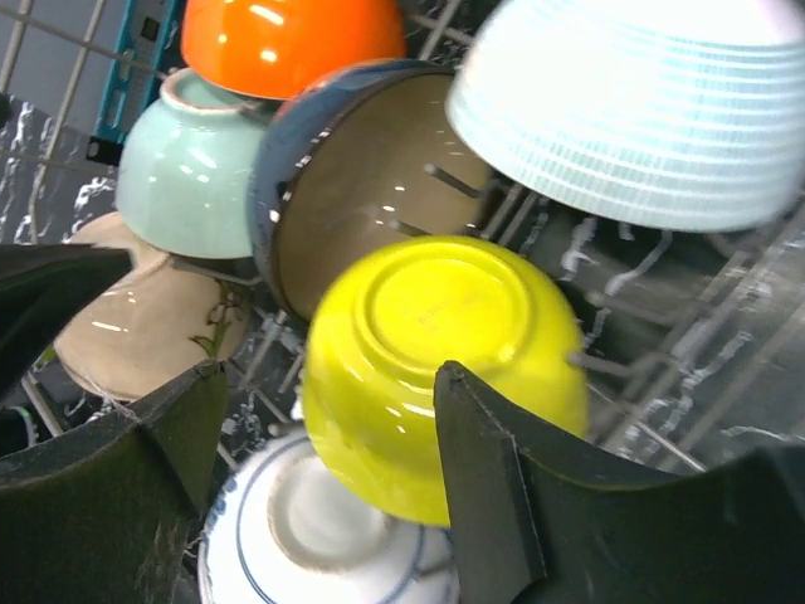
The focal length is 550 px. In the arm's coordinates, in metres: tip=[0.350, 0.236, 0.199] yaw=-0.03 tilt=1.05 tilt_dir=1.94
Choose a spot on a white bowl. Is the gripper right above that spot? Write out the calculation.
White bowl: pixel (299, 546)
Where the gripper would land: (383, 366)
Error right in the picture: about -0.042 m
Error up in the picture: about -0.068 m
Picture right, in the arm's axes = (cos(yaw), sin(yaw)) = (cos(-0.03), sin(-0.03)) = (1.000, -0.030)
Picture up, in the arm's axes = (-sin(yaw), cos(yaw)) = (0.030, 1.000)
Move = error right * picture right + error up * picture up = -0.042 * (1.000, -0.030) + (-0.068) * (0.030, 1.000) = (-0.044, -0.067) m
Target = tip + move = (0.350, 0.236) + (-0.044, -0.067) = (0.306, 0.169) m
Length of the move = sqrt((-0.044)^2 + (-0.067)^2) = 0.080 m
Lined up (within 0.02 m)? 0.080 >= 0.02, so no
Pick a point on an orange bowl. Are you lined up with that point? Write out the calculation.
Orange bowl: pixel (262, 44)
Where the gripper would land: (383, 366)
Error right in the picture: about -0.075 m
Error up in the picture: about 0.141 m
Picture right, in the arm's axes = (cos(yaw), sin(yaw)) = (cos(-0.03), sin(-0.03)) = (1.000, -0.030)
Picture up, in the arm's axes = (-sin(yaw), cos(yaw)) = (0.030, 1.000)
Move = error right * picture right + error up * picture up = -0.075 * (1.000, -0.030) + 0.141 * (0.030, 1.000) = (-0.071, 0.143) m
Target = tip + move = (0.350, 0.236) + (-0.071, 0.143) = (0.279, 0.379) m
Length of the move = sqrt((-0.071)^2 + 0.143^2) = 0.160 m
Lined up (within 0.02 m)? 0.160 >= 0.02, so no
